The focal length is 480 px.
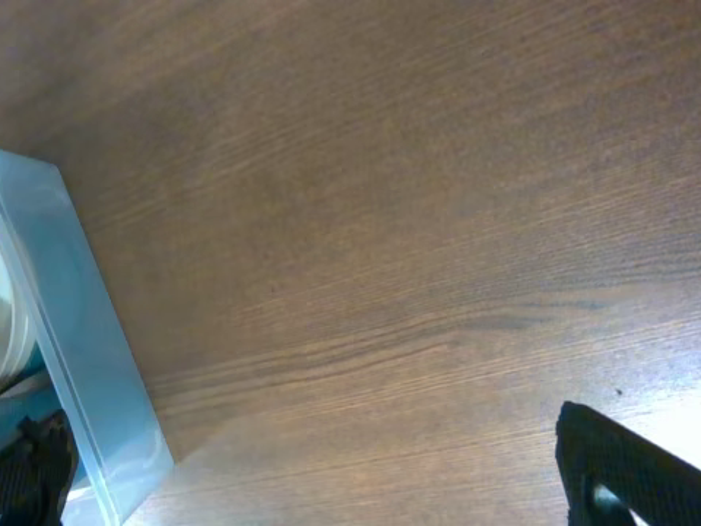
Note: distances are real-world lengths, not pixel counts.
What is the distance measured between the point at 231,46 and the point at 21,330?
10.44 inches

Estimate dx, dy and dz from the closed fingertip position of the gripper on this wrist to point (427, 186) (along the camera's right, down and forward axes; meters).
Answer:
(0.064, -0.089, 0.250)

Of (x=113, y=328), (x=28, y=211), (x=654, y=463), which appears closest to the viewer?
(x=654, y=463)

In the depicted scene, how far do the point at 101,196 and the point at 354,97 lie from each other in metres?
0.232

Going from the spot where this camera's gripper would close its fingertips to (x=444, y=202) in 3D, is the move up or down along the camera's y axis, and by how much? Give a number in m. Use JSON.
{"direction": "up", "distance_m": 0.077}

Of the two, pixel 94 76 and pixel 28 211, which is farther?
pixel 94 76

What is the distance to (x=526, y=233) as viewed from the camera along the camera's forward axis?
1.103 feet

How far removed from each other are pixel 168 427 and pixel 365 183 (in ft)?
0.874

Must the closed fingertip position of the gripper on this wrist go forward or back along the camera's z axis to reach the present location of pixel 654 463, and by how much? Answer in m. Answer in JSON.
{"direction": "back", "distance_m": 0.025}

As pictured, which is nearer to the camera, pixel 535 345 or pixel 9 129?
pixel 535 345

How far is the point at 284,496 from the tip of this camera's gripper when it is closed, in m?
0.331

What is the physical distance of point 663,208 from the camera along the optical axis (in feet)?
1.053

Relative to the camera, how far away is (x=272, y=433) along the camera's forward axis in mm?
380

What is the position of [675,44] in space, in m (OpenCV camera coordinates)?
(0.200, -0.136, 0.313)

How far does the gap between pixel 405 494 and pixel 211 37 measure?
38.6 cm

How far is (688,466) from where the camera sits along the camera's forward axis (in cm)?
7.0

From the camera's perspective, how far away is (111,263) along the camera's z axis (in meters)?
0.395

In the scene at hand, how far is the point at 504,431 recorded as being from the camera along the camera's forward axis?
34.9cm

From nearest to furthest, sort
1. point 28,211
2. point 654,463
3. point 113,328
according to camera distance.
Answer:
point 654,463 < point 28,211 < point 113,328

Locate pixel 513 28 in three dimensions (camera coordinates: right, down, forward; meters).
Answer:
(0.108, -0.157, 0.328)

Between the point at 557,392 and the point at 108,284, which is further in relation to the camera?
the point at 108,284

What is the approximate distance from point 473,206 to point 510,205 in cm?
2.4

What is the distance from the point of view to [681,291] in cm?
32.3

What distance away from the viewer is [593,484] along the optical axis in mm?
82

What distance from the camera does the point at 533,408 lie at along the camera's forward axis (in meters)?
0.344

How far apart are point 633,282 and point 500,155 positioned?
119 mm

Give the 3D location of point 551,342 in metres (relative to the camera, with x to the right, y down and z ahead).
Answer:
(0.136, 0.054, 0.339)
